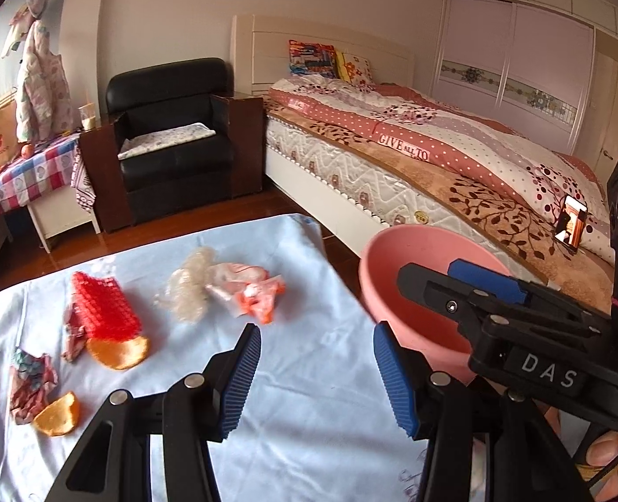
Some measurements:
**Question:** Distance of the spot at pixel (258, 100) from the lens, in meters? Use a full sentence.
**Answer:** Seen from the camera, the spot at pixel (258, 100) lies at a depth of 1.161 m.

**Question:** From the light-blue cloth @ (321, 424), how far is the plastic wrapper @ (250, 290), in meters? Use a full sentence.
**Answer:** The distance of the light-blue cloth @ (321, 424) from the plastic wrapper @ (250, 290) is about 0.139 m.

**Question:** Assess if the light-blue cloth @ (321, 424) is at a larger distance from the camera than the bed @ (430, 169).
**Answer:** nope

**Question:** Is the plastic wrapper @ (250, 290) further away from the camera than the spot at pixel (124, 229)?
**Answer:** nope

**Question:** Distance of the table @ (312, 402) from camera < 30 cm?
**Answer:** yep

